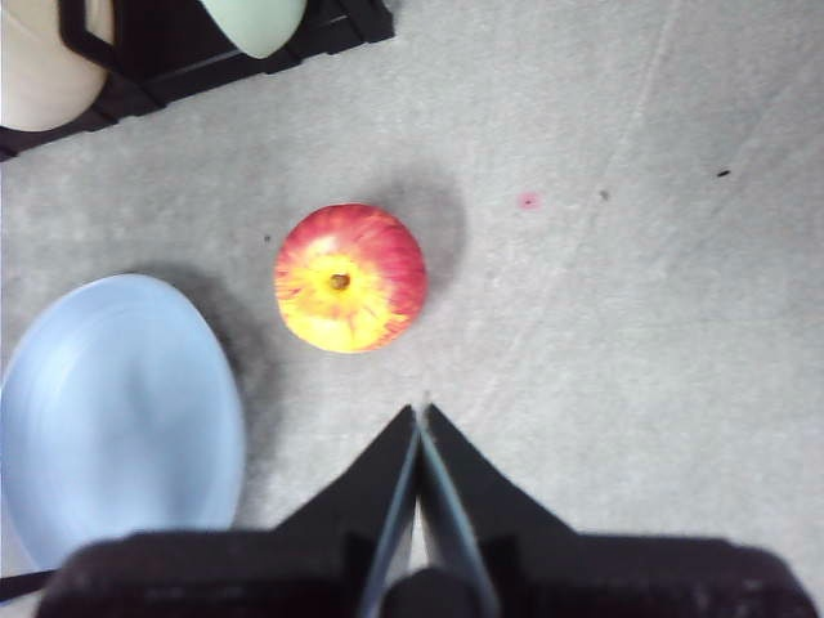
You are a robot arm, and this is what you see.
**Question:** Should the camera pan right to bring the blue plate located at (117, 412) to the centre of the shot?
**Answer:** no

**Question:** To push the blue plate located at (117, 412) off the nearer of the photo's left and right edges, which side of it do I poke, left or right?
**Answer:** right

